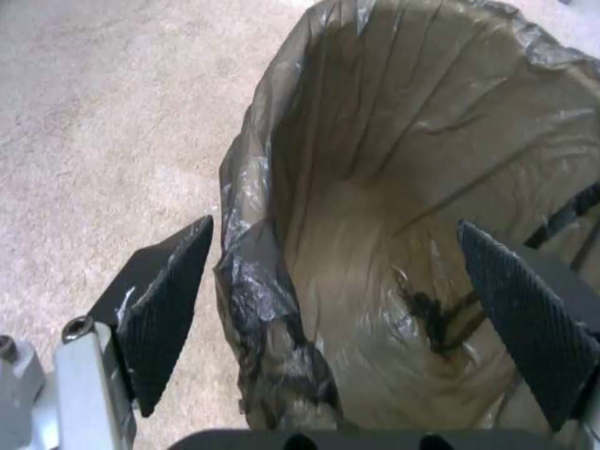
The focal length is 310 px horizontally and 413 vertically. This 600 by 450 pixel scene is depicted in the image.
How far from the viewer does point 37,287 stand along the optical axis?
30.5cm

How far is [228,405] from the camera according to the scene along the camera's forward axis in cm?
29.2

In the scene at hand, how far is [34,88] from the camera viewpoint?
39.8cm

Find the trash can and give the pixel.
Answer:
(263,206)

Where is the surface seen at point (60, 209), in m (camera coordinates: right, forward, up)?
(-0.272, 0.342, 0.015)

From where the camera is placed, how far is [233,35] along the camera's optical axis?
20.33 inches

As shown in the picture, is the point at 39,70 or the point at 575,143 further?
the point at 39,70

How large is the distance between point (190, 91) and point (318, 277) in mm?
283

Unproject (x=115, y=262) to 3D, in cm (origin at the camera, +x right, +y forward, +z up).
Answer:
(-20.1, 33.1, -2.9)

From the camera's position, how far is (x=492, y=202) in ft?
0.833

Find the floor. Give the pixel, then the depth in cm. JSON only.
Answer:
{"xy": [94, 125], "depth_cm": 39.4}

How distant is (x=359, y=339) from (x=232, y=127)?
10.86 inches

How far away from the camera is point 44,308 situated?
299 mm

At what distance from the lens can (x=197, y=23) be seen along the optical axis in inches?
20.12

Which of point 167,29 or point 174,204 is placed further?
point 167,29

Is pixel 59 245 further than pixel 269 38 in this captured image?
No

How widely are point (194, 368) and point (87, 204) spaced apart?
0.195m

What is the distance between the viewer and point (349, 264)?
13.73 inches
